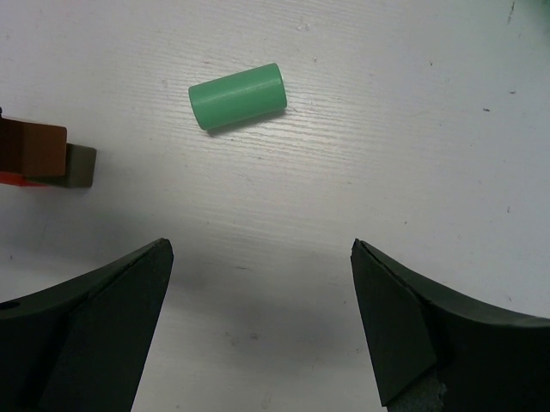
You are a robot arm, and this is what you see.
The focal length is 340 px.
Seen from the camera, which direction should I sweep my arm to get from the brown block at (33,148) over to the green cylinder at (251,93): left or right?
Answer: right
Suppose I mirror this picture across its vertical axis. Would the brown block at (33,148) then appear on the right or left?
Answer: right
